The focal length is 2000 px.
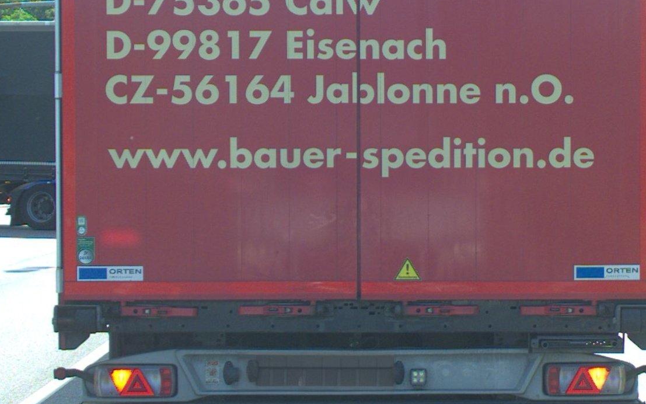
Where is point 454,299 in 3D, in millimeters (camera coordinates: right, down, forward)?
(552, 408, 8360)

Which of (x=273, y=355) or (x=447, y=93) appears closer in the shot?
(x=447, y=93)

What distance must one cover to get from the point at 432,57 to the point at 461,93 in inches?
7.7

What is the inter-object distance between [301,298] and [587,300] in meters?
1.20

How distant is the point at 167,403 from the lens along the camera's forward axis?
856 centimetres

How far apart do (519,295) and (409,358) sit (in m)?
2.30

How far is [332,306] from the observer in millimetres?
8589

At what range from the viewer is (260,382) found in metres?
10.6

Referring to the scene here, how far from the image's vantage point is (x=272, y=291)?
842 cm

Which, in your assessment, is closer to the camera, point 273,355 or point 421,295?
point 421,295

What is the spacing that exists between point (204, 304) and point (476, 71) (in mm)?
1498

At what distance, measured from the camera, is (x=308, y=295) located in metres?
8.37

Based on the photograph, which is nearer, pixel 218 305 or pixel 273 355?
pixel 218 305

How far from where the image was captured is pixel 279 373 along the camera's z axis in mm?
8566

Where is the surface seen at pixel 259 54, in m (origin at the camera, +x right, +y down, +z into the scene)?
(-0.26, -0.61, 8.32)

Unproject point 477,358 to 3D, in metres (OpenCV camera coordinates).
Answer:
(0.82, 0.82, 10.54)

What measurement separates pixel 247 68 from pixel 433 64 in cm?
79

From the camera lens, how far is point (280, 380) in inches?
338

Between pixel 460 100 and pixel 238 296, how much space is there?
1256 mm

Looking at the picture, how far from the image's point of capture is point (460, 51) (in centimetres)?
842

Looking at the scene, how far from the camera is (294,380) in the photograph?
28.2ft
